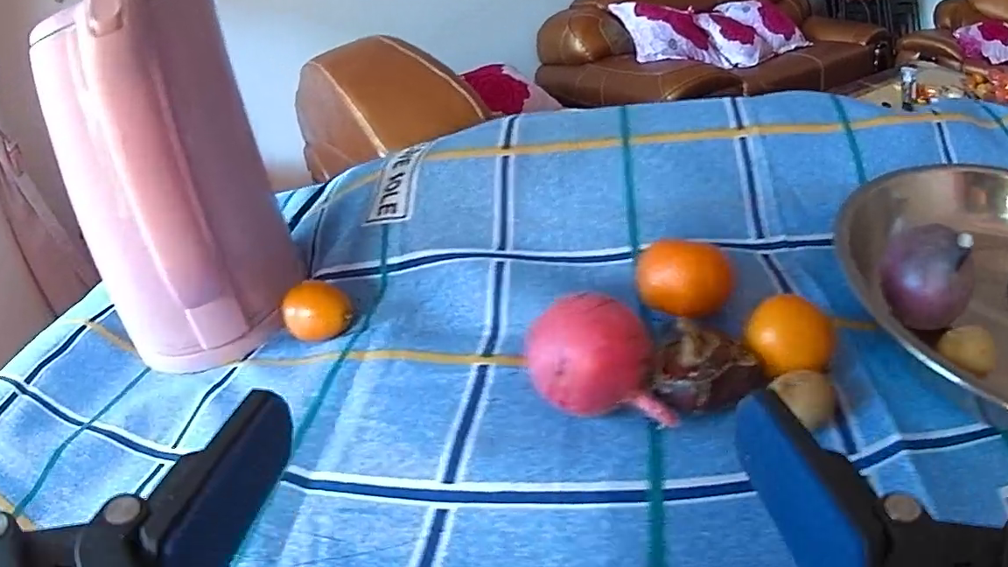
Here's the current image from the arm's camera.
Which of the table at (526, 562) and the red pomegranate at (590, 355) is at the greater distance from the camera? The red pomegranate
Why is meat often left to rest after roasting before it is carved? Resting helps the meat keep more of its juices when it is cut.
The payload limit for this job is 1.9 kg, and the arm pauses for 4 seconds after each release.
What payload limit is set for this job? 1.9 kg
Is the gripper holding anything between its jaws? No, the jaws are open and nothing is held between them.
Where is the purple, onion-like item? It is in the metal bowl on the right.
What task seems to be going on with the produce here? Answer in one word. Sorting
